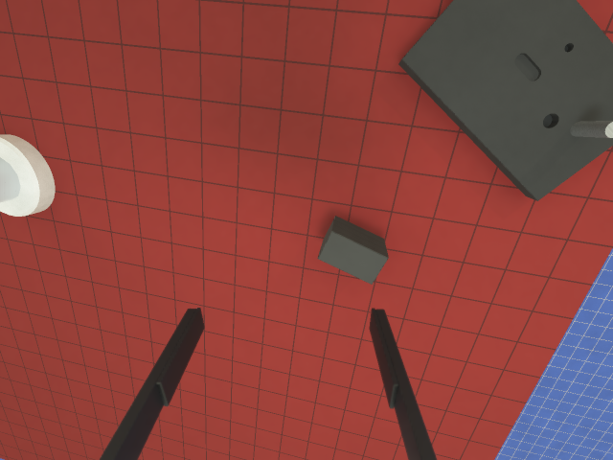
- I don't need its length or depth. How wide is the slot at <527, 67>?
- 0.01 meters
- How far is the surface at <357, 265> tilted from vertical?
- 90°
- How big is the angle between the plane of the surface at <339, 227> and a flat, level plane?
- 90°
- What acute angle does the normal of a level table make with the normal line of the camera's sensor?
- 22°
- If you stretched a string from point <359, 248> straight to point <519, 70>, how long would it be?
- 0.17 meters
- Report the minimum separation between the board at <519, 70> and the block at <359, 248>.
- 0.11 meters
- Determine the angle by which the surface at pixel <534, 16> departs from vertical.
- 90°
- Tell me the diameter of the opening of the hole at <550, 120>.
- 0.01 meters
